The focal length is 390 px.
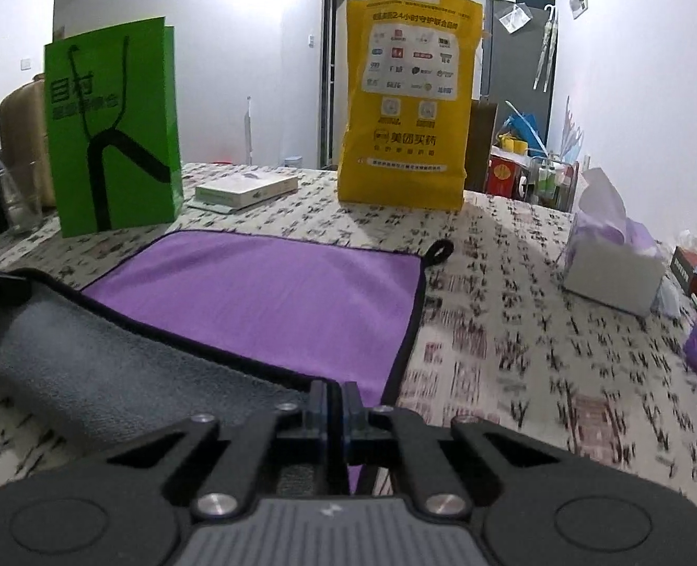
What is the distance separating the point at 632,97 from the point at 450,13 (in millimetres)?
1099

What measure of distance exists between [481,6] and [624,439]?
0.515 metres

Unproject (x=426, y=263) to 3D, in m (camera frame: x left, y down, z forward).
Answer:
(-0.075, -0.018, 0.368)

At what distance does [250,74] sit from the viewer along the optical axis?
8.498ft

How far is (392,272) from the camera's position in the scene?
34.2 centimetres

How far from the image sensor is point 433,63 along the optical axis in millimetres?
417

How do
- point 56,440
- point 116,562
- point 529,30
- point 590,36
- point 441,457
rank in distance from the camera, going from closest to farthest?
point 116,562
point 441,457
point 56,440
point 590,36
point 529,30

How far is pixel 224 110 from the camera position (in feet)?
9.069

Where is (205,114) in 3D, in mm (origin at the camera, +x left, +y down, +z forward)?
(1152, -1392, 2808)

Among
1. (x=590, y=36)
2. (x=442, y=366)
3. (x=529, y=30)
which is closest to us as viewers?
(x=442, y=366)

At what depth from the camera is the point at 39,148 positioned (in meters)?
0.449

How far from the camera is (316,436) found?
88 mm

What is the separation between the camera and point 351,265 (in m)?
0.351

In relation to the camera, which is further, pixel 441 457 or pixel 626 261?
pixel 626 261

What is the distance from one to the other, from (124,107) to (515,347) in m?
0.484

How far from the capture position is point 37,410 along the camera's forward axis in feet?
0.530

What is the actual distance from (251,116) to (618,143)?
2507mm

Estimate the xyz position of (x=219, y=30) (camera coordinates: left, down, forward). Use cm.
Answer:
(99.0, -200.2, 245.4)

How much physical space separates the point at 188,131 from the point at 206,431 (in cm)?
339.0

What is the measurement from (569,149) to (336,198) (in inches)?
75.85

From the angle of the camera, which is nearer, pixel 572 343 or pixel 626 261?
pixel 572 343

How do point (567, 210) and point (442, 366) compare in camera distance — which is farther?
point (567, 210)

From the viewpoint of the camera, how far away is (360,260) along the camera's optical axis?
360 millimetres
